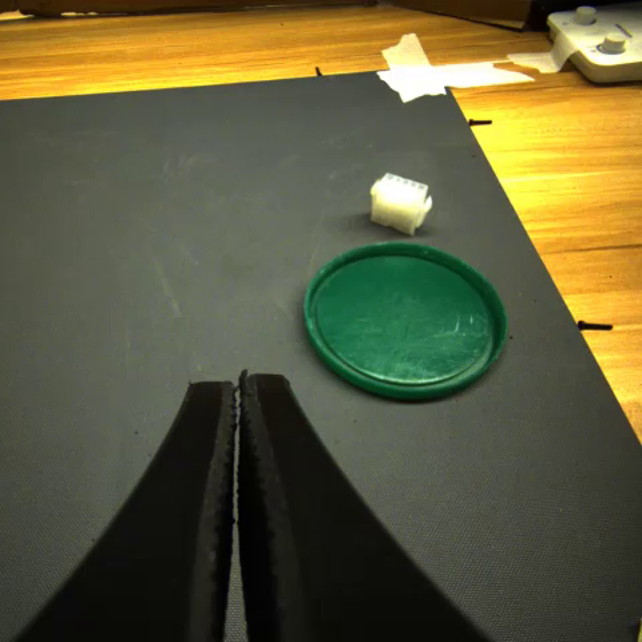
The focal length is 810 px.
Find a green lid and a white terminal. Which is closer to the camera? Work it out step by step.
Green lid: at (405, 317), depth ≈ 33.5 cm
White terminal: at (400, 202), depth ≈ 36.9 cm
Depths: 33.5 < 36.9
Closer to the camera: green lid
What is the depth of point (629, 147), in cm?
41.4
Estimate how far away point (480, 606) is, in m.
0.253
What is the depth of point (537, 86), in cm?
46.2
